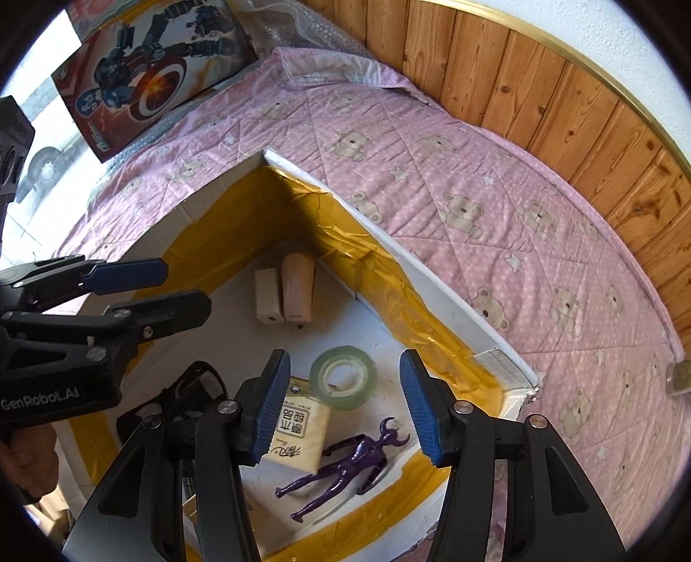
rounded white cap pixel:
not in view
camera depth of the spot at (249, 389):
3.4 in
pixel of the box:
(432, 276)
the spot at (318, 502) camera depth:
6.2 in
